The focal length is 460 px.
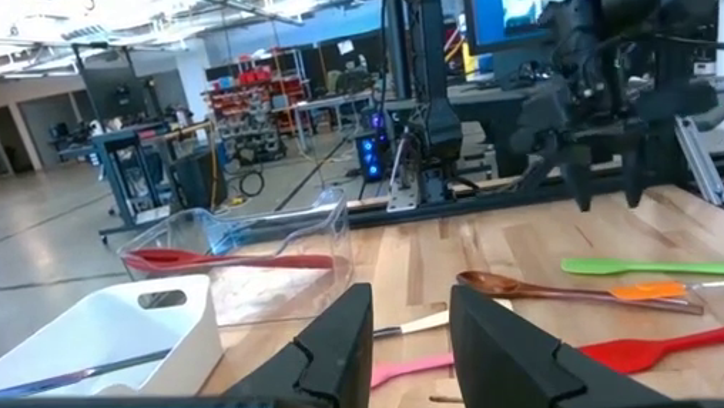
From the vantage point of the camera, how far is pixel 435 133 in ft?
2.31

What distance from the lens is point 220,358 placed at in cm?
41.7

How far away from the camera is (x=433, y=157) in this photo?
73.1cm

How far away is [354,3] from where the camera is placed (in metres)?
4.71

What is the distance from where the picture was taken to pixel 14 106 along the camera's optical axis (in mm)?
4943

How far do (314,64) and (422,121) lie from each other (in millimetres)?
4224

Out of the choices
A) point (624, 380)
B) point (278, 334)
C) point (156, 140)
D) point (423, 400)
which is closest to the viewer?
point (624, 380)

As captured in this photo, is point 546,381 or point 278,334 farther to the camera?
point 278,334

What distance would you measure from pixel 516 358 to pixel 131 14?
18.213ft

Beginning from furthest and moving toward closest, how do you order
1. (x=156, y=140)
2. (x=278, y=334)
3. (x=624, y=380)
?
(x=156, y=140) → (x=278, y=334) → (x=624, y=380)

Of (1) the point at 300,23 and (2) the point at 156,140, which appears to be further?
(1) the point at 300,23

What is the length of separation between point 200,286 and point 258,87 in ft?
14.84

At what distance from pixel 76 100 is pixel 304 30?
8.362ft

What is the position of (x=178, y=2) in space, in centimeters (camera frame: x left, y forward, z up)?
(184.3, 472.7, 202.7)

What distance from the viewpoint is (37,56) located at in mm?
4815

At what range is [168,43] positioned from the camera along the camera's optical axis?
4.69 metres

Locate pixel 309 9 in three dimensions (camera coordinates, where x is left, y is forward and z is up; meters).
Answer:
(0.532, 4.798, 1.988)

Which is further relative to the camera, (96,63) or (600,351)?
(96,63)

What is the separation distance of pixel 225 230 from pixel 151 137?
10.982ft

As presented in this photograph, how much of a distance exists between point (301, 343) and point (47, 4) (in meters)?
5.83

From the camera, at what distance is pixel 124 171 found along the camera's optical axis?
3651mm

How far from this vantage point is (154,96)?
15.039 ft

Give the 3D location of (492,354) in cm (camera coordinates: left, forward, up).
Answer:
(-2.2, 7.7, -2.6)
